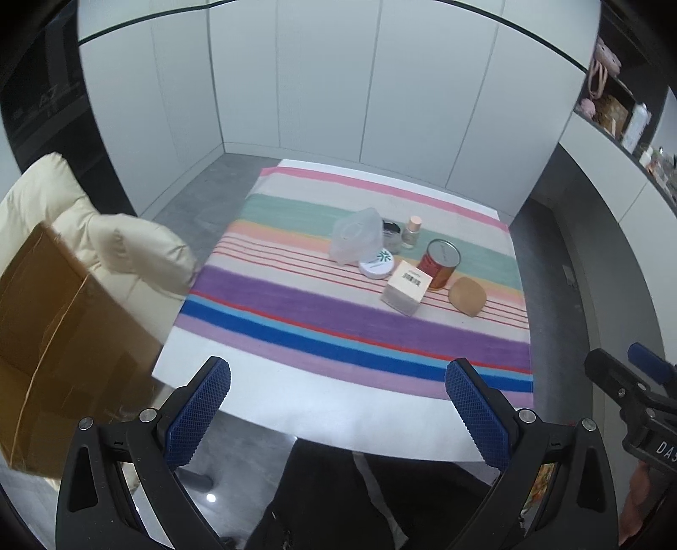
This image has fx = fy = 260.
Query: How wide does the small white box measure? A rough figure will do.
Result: 5 cm.
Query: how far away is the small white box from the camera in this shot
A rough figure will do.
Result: 33 cm.
